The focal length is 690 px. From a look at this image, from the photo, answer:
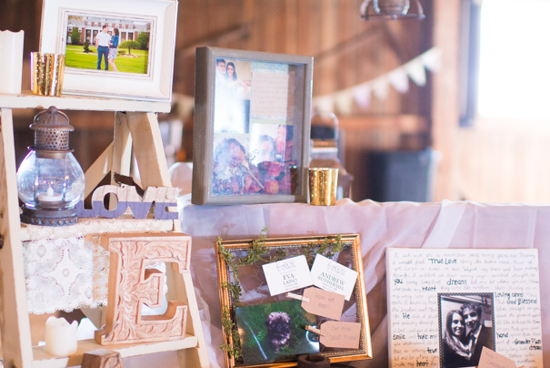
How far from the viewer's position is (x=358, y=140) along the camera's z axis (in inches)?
224

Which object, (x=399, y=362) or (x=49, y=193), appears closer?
(x=49, y=193)

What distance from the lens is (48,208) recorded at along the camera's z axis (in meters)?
1.36

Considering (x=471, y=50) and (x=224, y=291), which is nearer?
(x=224, y=291)

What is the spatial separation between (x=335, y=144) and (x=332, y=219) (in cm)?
152

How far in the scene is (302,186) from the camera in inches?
68.0

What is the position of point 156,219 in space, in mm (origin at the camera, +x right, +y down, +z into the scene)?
(-254, 77, 1472)

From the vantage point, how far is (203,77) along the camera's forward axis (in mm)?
1617

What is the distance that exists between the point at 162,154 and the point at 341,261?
0.52m

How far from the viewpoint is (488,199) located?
5807mm

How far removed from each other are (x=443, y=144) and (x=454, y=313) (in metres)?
4.09

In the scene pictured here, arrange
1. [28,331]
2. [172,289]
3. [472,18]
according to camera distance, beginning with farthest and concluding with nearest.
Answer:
[472,18] > [172,289] > [28,331]

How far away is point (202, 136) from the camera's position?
162 cm

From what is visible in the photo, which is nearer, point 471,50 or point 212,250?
point 212,250

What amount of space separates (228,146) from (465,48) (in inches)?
174

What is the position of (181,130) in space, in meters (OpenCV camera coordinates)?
(-0.69, -0.39, 5.10)

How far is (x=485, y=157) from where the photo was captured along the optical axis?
576 centimetres

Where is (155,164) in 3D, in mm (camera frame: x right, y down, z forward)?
(-266, -43, 1521)

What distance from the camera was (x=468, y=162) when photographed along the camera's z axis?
577 centimetres

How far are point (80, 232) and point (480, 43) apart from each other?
16.0ft

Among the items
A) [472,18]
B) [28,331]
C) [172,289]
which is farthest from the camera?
[472,18]

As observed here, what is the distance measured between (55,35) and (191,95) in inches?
158

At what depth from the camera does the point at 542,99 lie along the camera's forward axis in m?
5.78
